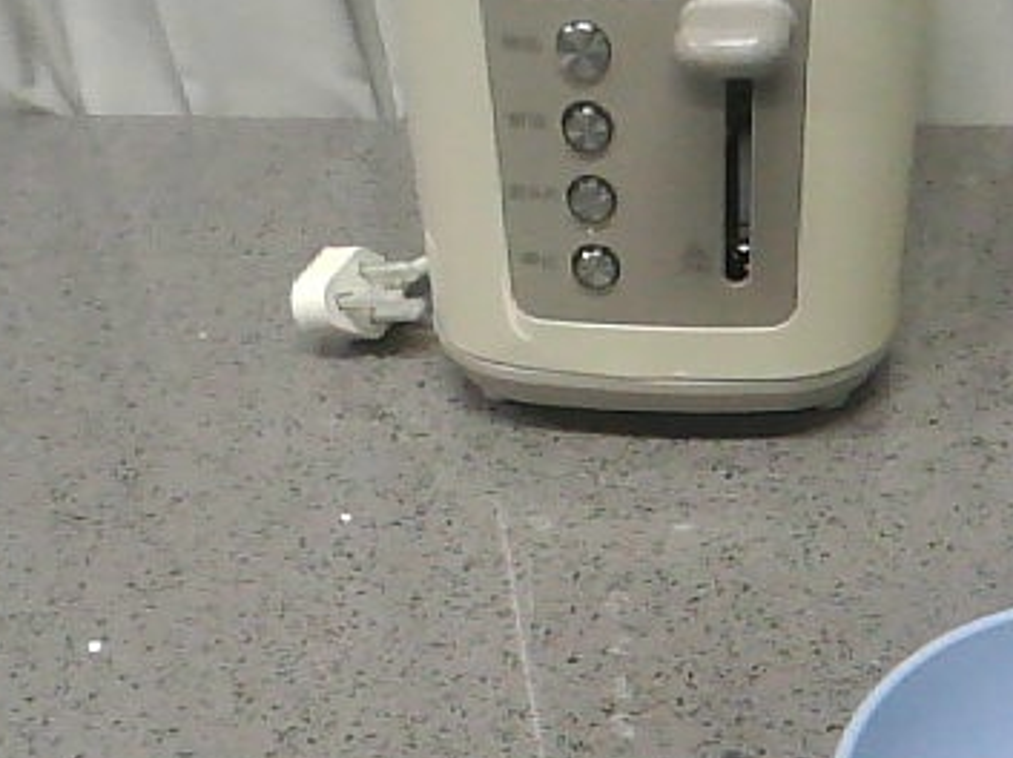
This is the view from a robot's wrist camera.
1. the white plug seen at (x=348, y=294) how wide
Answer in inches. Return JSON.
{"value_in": 1.4}
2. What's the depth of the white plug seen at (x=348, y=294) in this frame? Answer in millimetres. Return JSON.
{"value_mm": 472}
